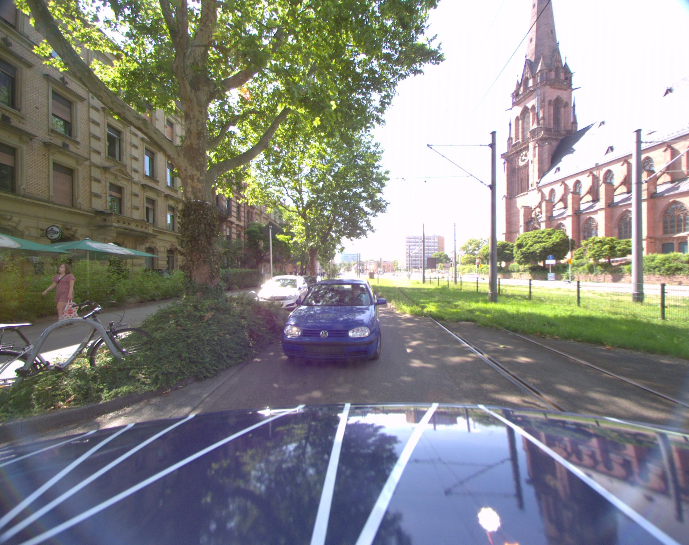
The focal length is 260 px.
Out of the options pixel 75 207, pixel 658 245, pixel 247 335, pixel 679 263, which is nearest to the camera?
pixel 247 335

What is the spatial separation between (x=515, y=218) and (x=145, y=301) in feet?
255

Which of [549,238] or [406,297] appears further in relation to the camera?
[549,238]

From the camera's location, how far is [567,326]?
7.02 meters

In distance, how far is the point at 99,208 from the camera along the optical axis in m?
16.1

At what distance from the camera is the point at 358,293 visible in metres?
5.94

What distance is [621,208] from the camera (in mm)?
40066

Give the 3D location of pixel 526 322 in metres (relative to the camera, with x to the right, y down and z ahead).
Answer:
(5.11, 1.39, 7.19)

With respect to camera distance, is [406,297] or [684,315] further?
[406,297]

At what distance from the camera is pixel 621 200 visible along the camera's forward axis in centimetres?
4107

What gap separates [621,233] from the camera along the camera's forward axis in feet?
132

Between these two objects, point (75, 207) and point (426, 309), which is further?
point (75, 207)

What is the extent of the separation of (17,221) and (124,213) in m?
5.89

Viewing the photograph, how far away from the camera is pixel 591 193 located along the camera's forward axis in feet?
155

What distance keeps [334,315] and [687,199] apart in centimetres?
5439

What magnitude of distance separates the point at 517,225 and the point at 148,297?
76707 millimetres

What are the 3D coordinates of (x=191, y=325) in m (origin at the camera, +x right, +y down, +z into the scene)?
(-2.83, 0.97, 4.85)

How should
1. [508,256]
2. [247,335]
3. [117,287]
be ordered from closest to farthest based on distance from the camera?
[247,335]
[117,287]
[508,256]

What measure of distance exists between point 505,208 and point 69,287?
80.0 metres

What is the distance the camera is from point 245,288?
23867 mm

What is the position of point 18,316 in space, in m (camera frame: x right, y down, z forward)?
(-9.38, 1.26, 7.59)

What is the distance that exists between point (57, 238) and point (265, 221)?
3531 cm

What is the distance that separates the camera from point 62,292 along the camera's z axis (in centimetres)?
736
